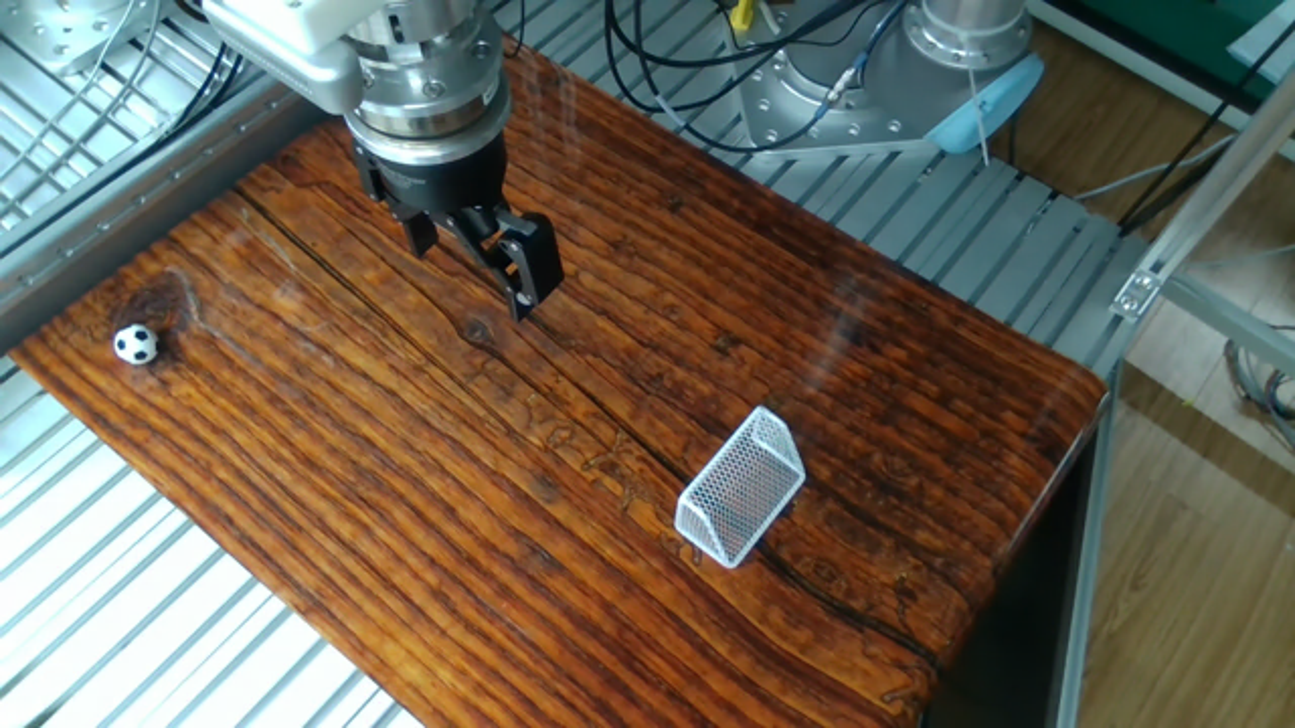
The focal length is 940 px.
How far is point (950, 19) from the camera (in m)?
0.80
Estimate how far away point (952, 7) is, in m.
0.79
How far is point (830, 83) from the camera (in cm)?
98.7
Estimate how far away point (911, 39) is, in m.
0.85
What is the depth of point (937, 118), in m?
0.88
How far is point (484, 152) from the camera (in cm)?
51.4
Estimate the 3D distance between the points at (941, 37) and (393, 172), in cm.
53.4
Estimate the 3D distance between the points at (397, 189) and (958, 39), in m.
0.53
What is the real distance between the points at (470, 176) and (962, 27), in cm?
49.9
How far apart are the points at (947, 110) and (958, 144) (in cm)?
3.6
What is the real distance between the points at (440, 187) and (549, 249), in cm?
7.9
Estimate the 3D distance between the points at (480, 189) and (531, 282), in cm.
6.5
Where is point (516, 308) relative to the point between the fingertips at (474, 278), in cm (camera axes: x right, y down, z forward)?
3.4, 2.3, -3.2
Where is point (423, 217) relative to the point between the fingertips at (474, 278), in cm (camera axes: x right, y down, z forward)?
-3.3, -4.0, -1.0
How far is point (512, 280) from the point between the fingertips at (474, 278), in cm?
7.3
